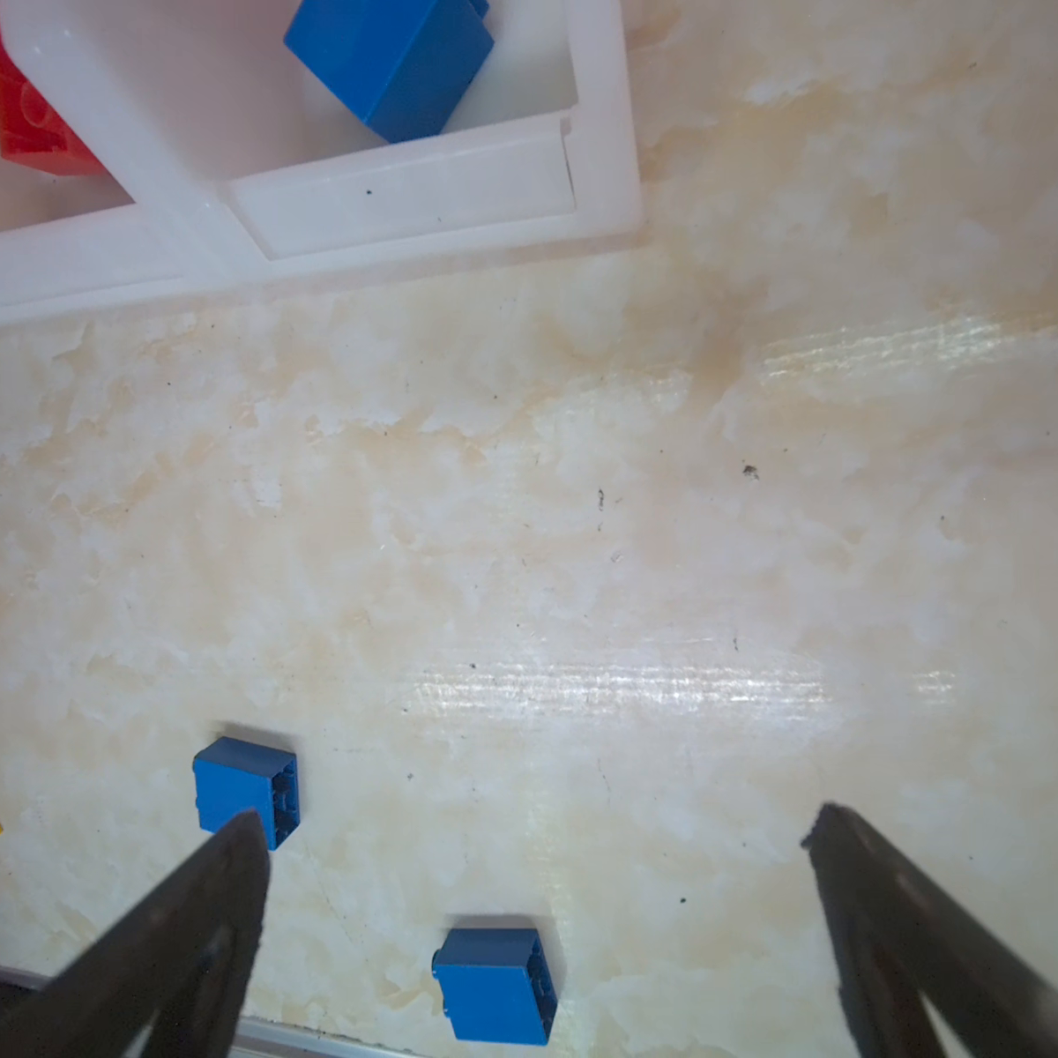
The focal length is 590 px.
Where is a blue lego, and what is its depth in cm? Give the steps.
Pixel: (393, 53)
Endpoints: (311, 71), (478, 71)
Apparent size = 478 - 311 = 167 px
Physical size ≈ 4.6 cm
Distance = focal length * physical size / apparent size = 590 * 4.6 / 167 = 16.3 cm
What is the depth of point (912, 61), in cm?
14.7
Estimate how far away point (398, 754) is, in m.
0.232
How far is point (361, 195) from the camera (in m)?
0.150
